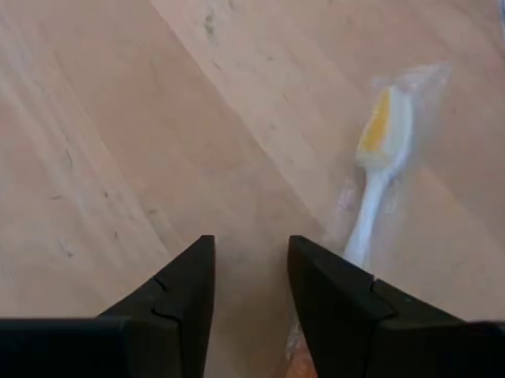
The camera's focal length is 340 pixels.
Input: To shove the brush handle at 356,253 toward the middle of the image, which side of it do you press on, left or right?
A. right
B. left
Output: A. right
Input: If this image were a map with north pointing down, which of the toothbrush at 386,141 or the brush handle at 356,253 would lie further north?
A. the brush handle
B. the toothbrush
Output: A. the brush handle
